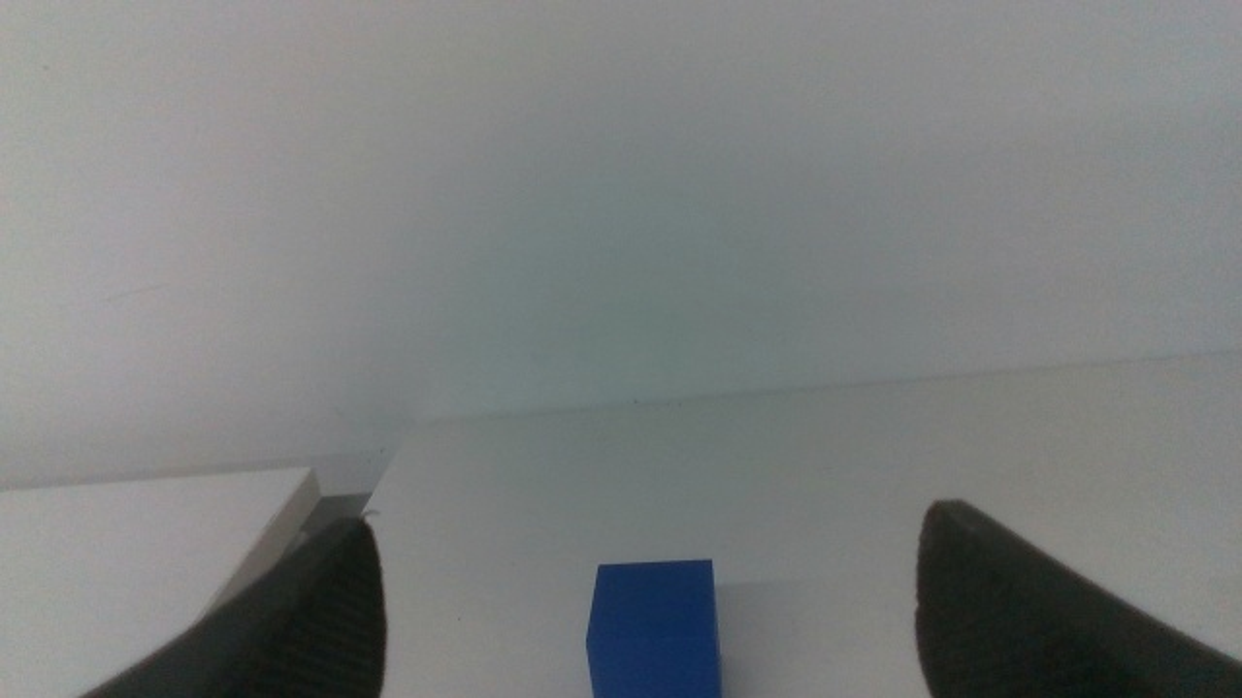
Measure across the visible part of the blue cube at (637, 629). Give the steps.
Real size ≈ 5.0 cm
Opposite edges: (588, 629), (717, 629)
Size in the image = 717 - 588 = 129 px
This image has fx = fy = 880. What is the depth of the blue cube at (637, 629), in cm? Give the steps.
Distance = focal length · real size / size in the image = 880 · 5.0 / 129 = 34.1 cm
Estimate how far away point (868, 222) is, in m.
0.594
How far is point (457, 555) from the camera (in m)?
0.494
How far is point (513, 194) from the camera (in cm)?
59.3
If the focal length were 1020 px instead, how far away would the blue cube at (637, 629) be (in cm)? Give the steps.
Distance = focal length · real size / size in the image = 1020 · 5.0 / 129 = 39.5 cm
